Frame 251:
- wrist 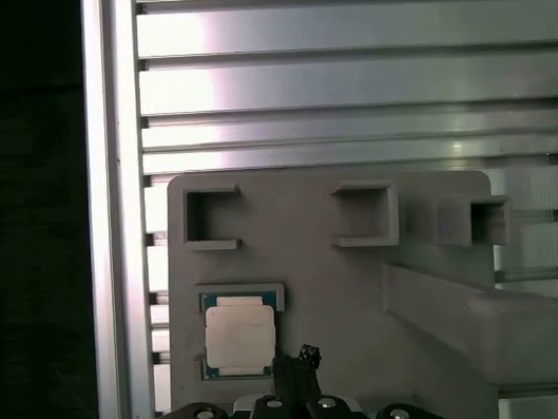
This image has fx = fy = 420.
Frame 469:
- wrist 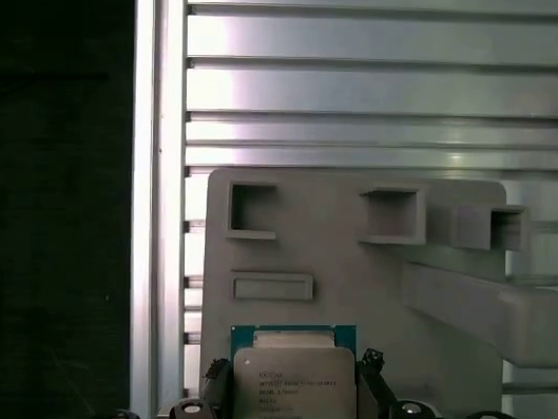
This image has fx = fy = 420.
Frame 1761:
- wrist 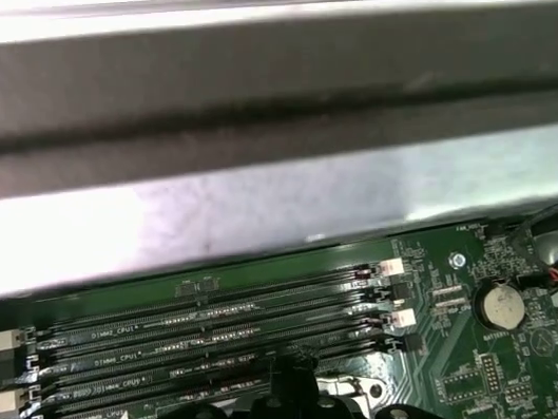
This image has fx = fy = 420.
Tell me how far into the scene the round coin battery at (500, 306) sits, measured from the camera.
0.191m.
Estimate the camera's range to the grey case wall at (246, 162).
0.032m.
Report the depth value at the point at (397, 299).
0.172m.
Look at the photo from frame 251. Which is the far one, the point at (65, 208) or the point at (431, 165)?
The point at (65, 208).
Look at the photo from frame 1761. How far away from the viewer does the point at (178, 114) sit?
0.031m.
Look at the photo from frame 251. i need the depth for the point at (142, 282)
0.279m.
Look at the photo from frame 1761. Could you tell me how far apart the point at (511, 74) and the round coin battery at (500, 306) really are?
0.183m.
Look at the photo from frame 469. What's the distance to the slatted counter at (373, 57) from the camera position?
0.312m.
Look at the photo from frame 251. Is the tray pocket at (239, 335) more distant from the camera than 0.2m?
Yes.
